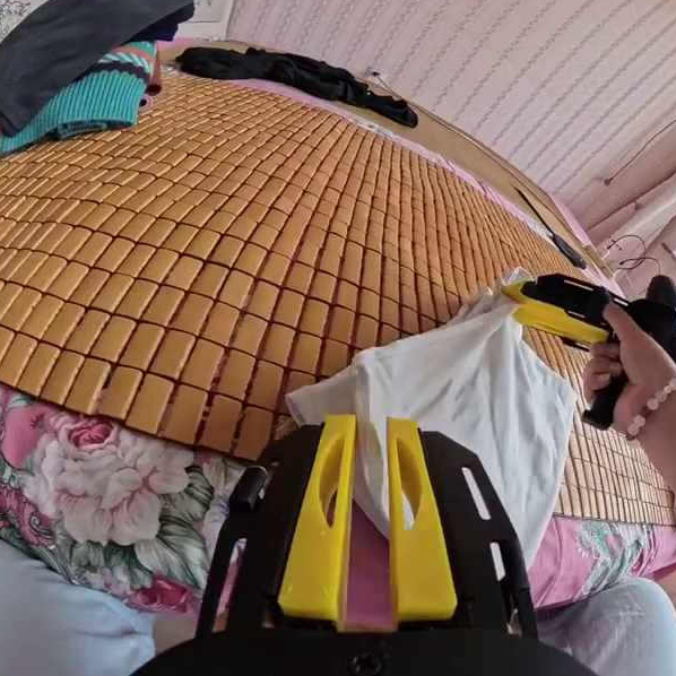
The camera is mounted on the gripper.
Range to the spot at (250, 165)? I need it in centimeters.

40.7 cm

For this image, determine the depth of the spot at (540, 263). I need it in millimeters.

674 mm

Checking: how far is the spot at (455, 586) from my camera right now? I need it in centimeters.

5.1 cm

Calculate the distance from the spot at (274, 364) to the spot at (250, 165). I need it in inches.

12.4 in

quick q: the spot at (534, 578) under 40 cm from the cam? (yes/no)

Yes

